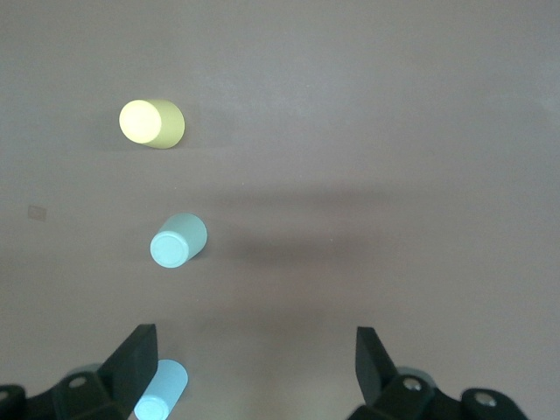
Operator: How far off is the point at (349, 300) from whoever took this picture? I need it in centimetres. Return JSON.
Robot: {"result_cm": 59.0}
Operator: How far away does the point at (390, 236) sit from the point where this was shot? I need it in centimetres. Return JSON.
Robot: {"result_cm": 56.6}
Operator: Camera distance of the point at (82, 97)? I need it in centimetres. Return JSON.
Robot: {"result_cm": 52.1}
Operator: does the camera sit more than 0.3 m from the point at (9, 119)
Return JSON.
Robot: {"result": true}
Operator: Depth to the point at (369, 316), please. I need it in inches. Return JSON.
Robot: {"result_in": 23.5}
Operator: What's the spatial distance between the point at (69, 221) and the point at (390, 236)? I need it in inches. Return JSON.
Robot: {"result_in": 21.2}
